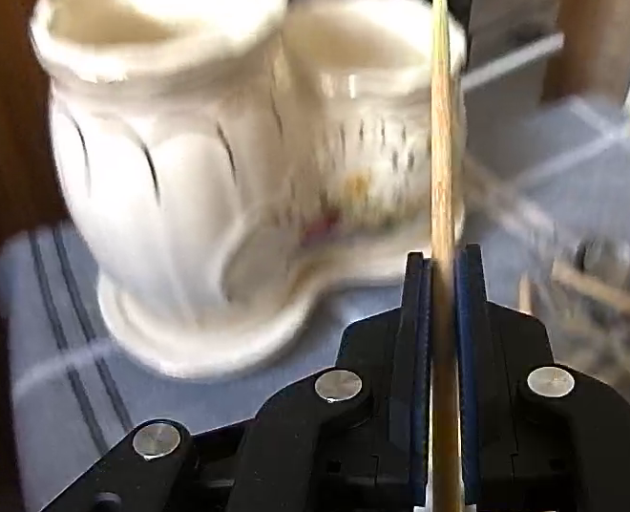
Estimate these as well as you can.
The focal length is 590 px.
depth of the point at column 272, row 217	7.8 in
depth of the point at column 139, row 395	9.8 in
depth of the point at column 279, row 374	10.1 in
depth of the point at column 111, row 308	10.0 in
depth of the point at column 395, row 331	4.0 in
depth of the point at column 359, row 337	4.0 in
